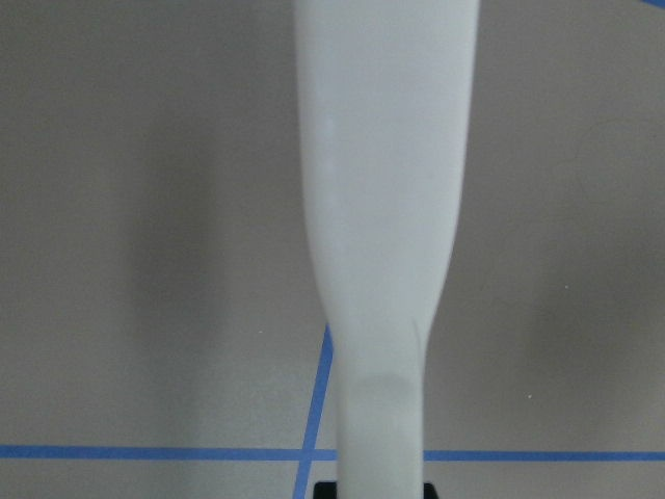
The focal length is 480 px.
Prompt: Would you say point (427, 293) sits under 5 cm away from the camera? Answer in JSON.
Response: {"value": false}

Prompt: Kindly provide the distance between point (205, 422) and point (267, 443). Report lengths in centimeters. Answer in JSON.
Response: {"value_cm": 5.2}

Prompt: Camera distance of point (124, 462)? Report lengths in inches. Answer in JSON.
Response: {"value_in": 13.8}

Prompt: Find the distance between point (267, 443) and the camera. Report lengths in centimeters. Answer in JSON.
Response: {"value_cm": 37.4}

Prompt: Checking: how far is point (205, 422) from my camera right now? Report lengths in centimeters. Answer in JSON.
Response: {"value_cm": 35.8}

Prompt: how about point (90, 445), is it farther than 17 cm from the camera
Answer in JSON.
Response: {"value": true}

